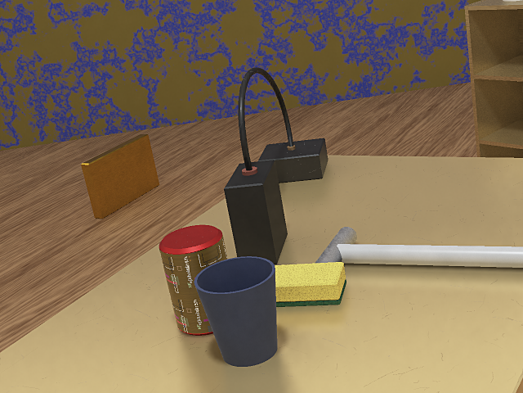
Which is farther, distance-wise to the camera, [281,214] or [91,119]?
[91,119]

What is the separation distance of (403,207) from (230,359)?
441 millimetres

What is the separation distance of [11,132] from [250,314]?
4.03 m

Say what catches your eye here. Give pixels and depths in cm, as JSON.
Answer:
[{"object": "cup", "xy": [241, 310], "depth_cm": 81.4}, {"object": "can", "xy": [185, 266], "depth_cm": 89.3}]

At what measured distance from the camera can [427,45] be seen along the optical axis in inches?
165.28

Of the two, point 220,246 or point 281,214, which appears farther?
point 281,214

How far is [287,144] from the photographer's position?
1.44 meters

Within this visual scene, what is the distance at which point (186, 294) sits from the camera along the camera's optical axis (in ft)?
2.97

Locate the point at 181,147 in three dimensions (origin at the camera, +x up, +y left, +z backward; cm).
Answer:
(24.2, 40.0, -400.7)

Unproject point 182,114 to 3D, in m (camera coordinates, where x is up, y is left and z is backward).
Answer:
(0.452, 0.434, -4.444)

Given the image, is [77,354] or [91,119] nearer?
[77,354]

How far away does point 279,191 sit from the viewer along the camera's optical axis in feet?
3.71

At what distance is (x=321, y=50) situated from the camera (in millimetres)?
4255

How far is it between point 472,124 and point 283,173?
2368mm

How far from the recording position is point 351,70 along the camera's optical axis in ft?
14.04

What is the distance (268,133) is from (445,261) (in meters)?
3.03

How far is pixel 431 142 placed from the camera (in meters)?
3.40

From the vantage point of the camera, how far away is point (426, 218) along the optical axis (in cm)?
113.3
